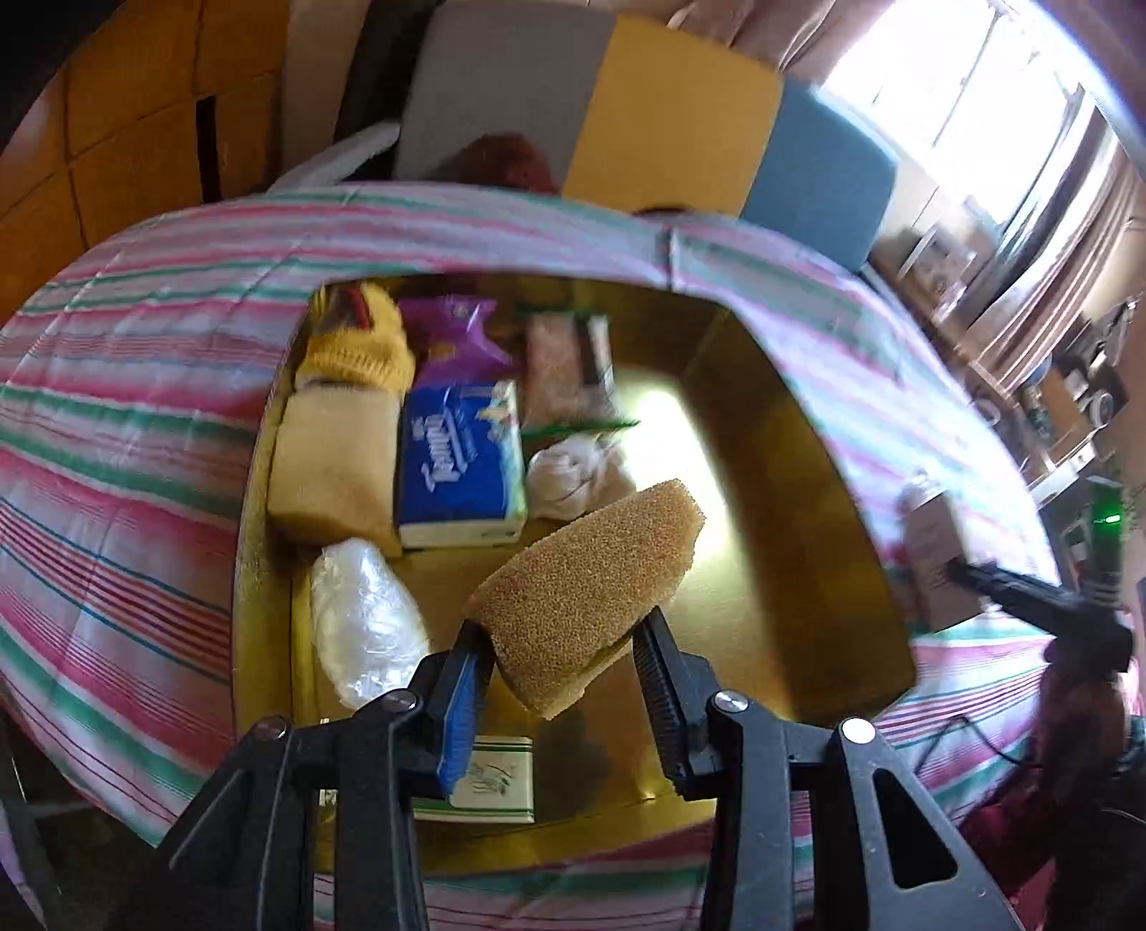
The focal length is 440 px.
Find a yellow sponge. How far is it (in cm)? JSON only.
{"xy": [559, 612], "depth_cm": 9.8}
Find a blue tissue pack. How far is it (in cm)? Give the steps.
Position in the image: (463, 470)
Endpoints: (400, 468), (522, 461)
Span in the image = √((522 - 400)² + (468 - 461)²) = 122 px
Physical span ≈ 5.2 cm
Distance from the camera = focal length · physical span / span in the image = 440 · 5.2 / 122 = 18.8 cm
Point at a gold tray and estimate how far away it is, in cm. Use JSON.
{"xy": [786, 602], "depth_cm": 21.8}
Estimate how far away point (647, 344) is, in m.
0.29
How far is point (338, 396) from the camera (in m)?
0.18
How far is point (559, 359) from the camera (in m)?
0.23
